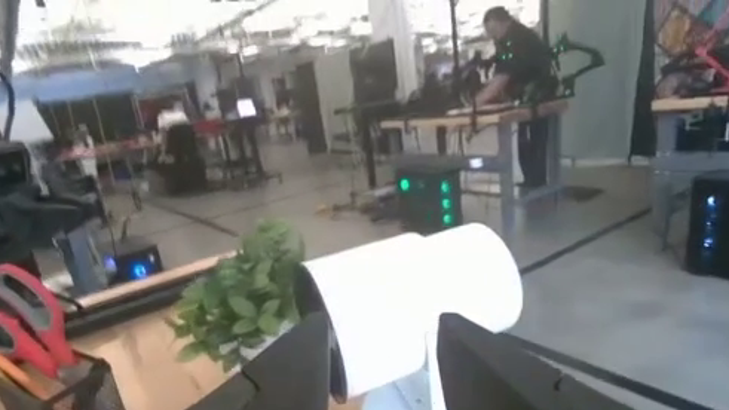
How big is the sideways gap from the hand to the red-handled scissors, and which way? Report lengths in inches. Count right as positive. -10.3
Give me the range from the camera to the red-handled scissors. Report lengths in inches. 16.1
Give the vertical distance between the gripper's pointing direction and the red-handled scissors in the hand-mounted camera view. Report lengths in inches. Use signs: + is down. 6.1
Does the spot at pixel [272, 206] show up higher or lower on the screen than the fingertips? higher
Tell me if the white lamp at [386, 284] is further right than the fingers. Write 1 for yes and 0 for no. 1
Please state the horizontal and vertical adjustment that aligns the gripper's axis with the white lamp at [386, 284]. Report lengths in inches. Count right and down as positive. (0.9, 2.8)
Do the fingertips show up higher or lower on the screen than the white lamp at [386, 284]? lower
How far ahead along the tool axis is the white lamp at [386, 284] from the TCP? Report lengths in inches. 8.2
